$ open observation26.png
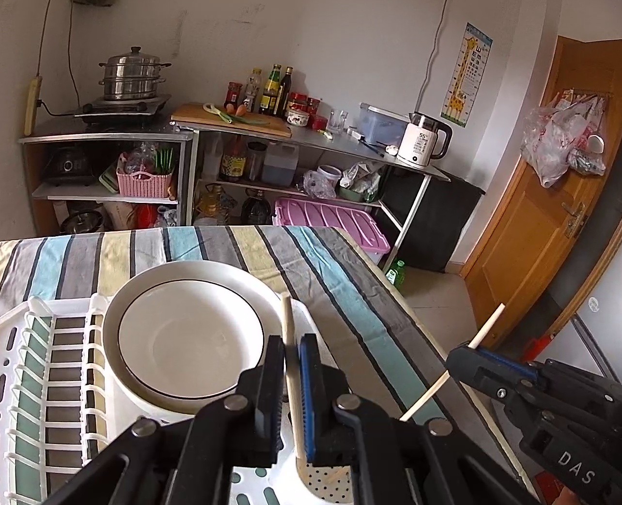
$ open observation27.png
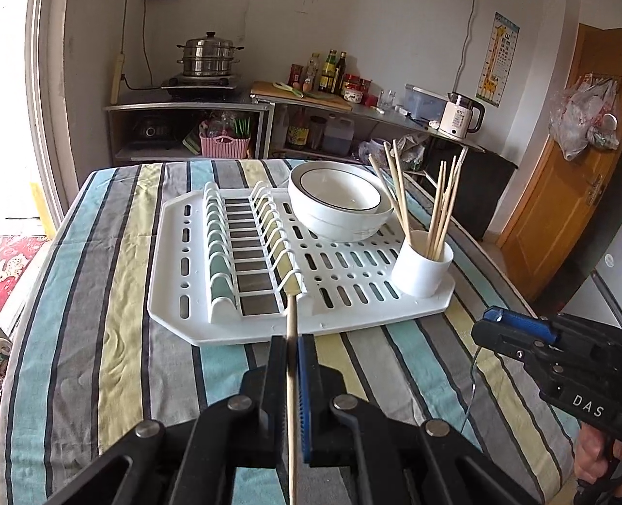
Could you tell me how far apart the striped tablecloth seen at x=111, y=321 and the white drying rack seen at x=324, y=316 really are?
Approximately 23.2 centimeters.
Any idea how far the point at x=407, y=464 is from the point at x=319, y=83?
Approximately 170.4 centimeters.
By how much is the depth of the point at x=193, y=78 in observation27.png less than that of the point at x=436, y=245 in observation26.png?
83.8 centimeters.
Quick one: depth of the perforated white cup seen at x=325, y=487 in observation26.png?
Approximately 14.8 centimeters.
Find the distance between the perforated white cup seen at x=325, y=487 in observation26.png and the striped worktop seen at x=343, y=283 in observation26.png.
Approximately 31.3 centimeters.
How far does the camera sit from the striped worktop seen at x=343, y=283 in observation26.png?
Approximately 44.0 centimeters.
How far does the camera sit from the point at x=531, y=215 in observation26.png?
Approximately 138.0 centimeters.
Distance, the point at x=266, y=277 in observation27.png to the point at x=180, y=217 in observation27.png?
Approximately 16.9 centimeters.
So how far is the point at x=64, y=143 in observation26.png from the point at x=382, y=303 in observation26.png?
Approximately 128.2 centimeters.
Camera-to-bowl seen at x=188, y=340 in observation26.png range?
Approximately 23.3 centimeters.
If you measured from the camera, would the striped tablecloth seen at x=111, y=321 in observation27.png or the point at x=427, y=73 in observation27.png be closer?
The striped tablecloth seen at x=111, y=321 in observation27.png.
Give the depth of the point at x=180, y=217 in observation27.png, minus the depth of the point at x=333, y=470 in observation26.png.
24.2 centimeters.
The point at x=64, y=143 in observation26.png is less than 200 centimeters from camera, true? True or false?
True.
